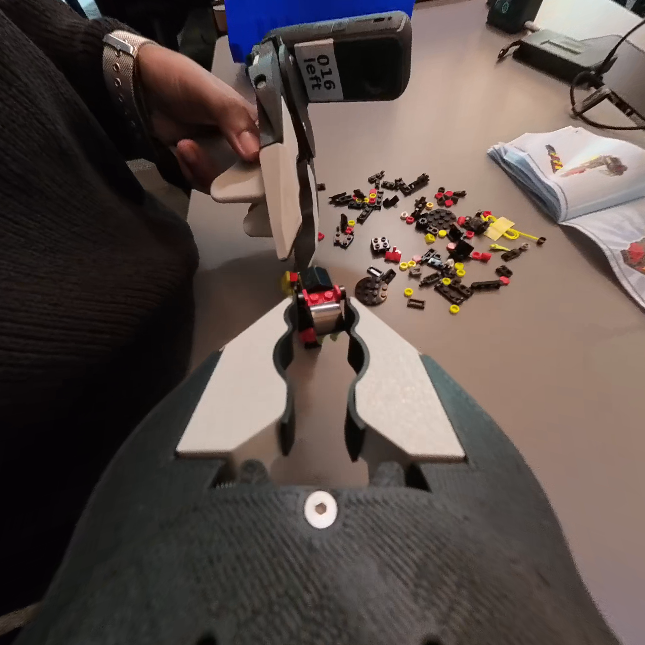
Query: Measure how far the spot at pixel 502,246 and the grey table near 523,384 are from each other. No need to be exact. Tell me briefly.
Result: Roughly 145mm.
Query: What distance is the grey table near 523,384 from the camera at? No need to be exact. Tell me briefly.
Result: Looks like 218mm.
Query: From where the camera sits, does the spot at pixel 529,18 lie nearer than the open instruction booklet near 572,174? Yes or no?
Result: no
